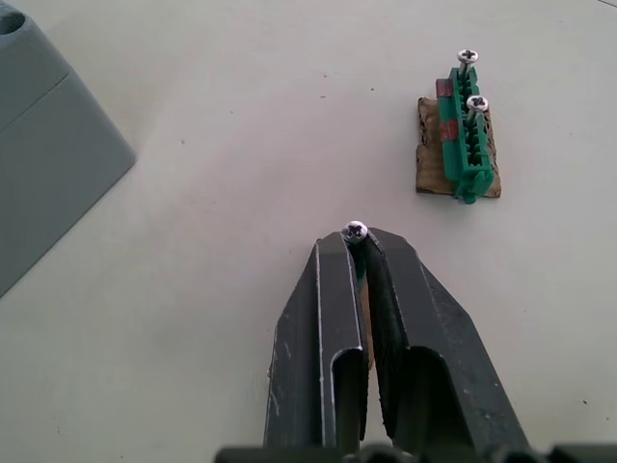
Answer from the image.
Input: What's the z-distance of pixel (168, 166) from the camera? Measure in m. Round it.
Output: 0.13 meters
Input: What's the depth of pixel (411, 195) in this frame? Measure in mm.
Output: 125 millimeters
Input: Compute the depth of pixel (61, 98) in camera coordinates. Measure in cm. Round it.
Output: 10 centimeters
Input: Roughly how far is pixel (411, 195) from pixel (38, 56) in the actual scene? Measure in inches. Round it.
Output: 4 inches
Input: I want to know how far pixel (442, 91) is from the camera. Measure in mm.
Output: 130 millimeters
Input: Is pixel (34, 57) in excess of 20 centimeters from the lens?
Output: no
